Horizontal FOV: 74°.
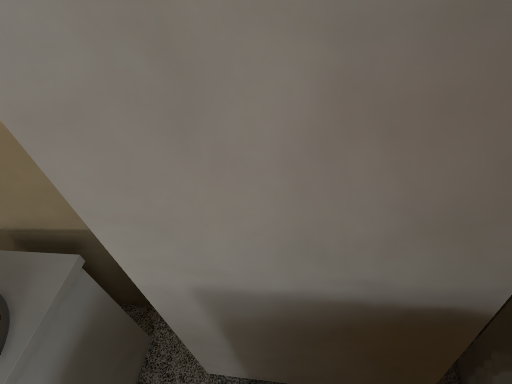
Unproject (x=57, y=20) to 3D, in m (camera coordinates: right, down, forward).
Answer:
(-0.296, -0.256, 0.502)

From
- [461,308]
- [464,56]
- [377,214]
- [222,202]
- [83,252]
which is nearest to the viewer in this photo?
[464,56]

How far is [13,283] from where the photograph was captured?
136.7 centimetres

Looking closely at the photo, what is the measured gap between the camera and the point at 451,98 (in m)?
0.499

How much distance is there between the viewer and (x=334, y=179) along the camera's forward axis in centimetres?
65.4

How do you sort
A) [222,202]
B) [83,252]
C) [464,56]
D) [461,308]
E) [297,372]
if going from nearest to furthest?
1. [464,56]
2. [222,202]
3. [461,308]
4. [297,372]
5. [83,252]

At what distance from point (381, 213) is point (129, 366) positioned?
1.721 meters

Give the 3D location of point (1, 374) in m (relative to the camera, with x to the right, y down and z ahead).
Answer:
(-0.842, 0.604, 1.115)

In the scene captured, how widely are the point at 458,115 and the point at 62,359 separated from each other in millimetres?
1592

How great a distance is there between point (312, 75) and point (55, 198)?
1.367 meters

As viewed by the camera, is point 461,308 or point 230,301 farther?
point 230,301

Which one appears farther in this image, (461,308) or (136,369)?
(136,369)

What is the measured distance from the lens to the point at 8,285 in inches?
53.70

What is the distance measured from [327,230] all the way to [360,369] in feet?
3.236

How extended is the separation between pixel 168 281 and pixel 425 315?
2.614 feet

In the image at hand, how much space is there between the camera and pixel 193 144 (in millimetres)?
642

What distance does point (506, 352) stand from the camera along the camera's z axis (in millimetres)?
1259

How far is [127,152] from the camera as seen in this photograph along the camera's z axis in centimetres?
68.5

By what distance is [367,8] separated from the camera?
0.428 metres

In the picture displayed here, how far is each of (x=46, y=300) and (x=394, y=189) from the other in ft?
4.308

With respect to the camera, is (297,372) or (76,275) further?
(297,372)

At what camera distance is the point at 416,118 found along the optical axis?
531 millimetres

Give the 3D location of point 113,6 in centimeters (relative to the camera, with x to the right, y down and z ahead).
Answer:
(-20.1, -26.1, 47.5)
